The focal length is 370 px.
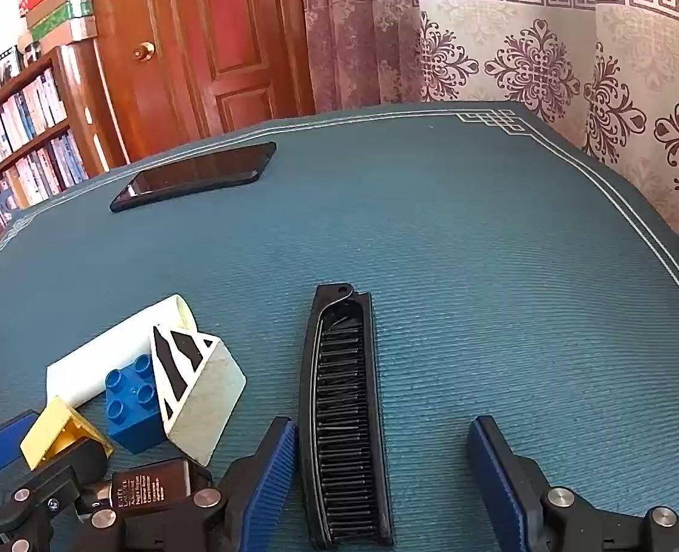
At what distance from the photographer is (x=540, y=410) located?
4.58 inches

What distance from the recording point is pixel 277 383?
0.478 feet

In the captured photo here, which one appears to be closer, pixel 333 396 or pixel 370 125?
pixel 333 396

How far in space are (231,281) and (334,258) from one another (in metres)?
0.058

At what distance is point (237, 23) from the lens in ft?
3.200

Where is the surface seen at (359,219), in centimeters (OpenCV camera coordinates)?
(1.2, -3.5, 22.9)

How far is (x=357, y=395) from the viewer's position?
122 mm

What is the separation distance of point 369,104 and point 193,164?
44.3cm

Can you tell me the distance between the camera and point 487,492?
0.084 meters

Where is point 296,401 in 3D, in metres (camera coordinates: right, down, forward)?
(-0.017, 0.048, 0.137)

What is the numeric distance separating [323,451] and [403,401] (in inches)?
1.46

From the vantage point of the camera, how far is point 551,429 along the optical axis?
110mm

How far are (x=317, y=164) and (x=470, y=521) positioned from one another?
280 millimetres

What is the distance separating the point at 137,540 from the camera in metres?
0.059

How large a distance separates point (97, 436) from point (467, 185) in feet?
0.869

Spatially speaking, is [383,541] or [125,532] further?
[383,541]

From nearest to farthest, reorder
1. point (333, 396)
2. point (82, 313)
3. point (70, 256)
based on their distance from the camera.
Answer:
point (333, 396) < point (82, 313) < point (70, 256)

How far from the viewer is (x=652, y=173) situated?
0.208 m

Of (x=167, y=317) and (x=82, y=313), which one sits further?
(x=82, y=313)

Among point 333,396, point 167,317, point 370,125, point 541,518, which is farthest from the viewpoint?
point 370,125

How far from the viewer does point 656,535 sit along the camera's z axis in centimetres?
4.1

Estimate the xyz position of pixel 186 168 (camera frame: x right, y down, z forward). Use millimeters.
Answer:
(-153, -110, 340)

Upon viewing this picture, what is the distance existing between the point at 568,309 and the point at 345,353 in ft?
0.352
